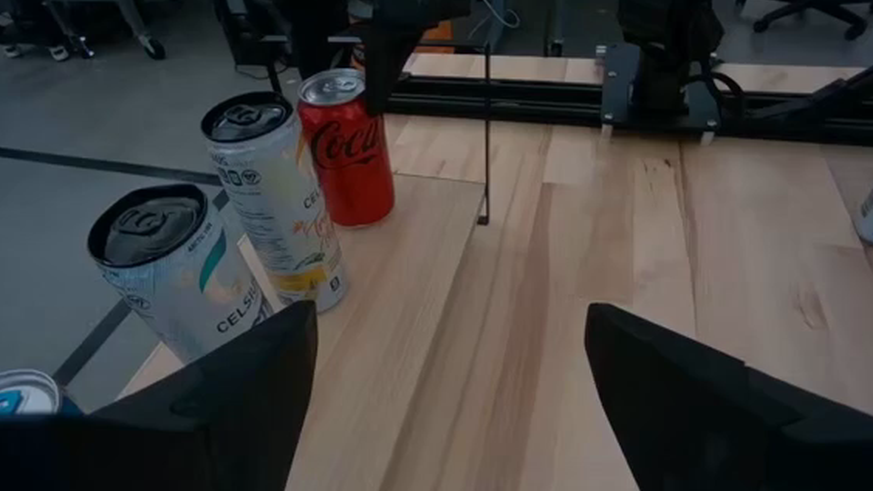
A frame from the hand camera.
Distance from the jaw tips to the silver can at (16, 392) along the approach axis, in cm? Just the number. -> 6
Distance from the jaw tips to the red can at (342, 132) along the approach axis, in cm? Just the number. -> 28
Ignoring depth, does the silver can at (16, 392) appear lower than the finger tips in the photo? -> yes
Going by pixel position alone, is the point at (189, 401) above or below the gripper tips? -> below
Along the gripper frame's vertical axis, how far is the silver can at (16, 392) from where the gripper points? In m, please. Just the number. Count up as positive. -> -0.06
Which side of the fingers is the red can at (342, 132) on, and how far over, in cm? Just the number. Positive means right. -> -7
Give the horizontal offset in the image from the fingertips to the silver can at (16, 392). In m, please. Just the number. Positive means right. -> -0.17
